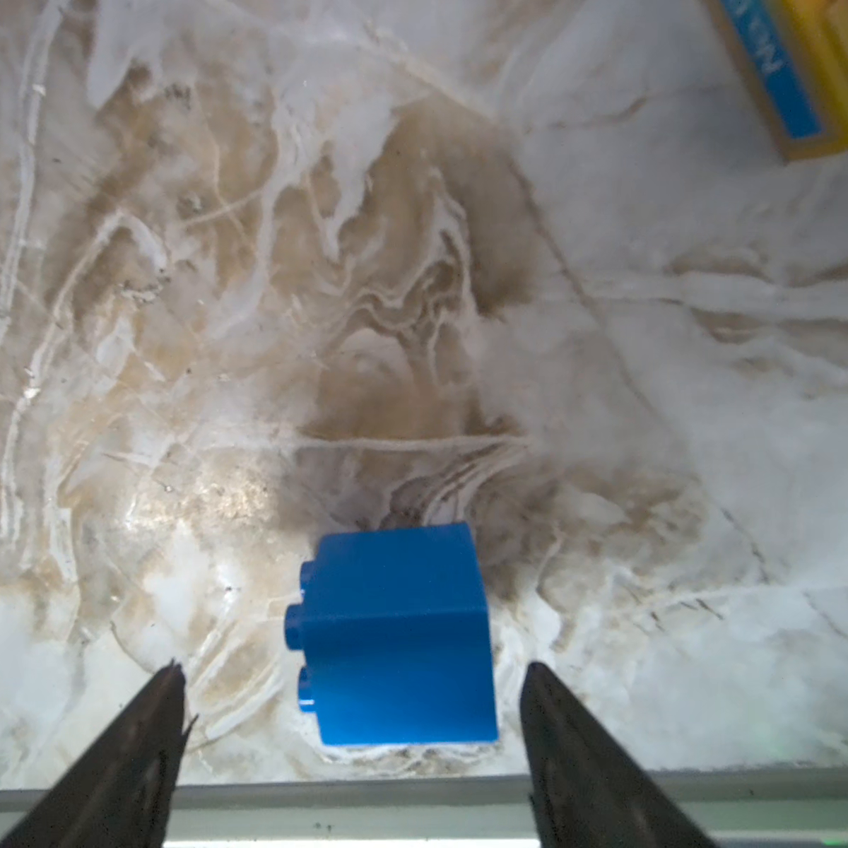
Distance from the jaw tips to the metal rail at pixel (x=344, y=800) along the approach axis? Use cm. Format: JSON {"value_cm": 2.5}
